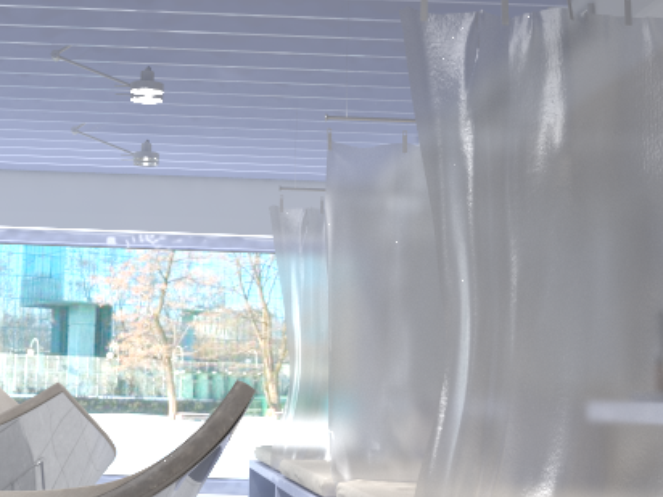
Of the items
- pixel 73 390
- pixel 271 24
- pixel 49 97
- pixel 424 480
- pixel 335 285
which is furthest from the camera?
pixel 73 390

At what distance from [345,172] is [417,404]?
1.05 meters

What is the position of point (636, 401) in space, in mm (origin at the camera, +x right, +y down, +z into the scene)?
(849, 422, 4187)

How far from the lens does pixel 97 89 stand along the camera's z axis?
26.6 ft

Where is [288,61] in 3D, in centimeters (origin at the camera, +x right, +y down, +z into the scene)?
(-22, -99, 755)

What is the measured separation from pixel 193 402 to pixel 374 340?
22.4ft

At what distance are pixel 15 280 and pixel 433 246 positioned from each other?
721cm

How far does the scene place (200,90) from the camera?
8.19 m

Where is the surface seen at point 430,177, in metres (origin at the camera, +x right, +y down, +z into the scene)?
(0.29, -0.21, 4.20)

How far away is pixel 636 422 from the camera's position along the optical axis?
13.7ft

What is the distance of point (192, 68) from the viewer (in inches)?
309

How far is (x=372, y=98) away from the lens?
831cm

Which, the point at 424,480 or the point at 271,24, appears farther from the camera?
the point at 271,24

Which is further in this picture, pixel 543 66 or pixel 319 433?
pixel 319 433

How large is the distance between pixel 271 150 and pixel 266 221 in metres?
1.15

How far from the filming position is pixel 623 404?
164 inches

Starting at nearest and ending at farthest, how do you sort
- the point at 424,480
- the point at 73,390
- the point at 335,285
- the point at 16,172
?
the point at 424,480, the point at 335,285, the point at 16,172, the point at 73,390

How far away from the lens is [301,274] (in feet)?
27.9

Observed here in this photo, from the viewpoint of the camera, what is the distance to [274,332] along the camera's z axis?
13.1 metres

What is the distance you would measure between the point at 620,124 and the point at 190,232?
729 cm

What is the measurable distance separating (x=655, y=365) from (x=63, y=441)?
228 centimetres

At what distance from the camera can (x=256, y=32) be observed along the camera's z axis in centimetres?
683

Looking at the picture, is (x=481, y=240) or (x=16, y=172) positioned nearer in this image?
(x=481, y=240)
